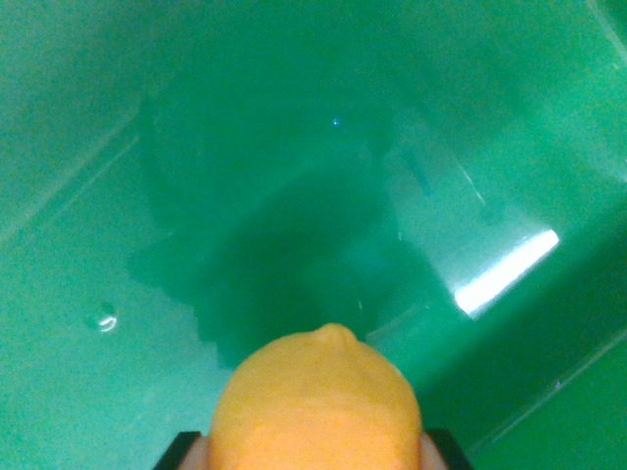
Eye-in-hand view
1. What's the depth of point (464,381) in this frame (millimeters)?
200 mm
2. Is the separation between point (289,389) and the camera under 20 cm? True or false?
true
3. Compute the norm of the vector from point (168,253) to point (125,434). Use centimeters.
6.1 cm
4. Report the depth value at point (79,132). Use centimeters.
17.0 cm
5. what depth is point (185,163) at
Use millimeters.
175 mm
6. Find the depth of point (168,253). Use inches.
7.1 in
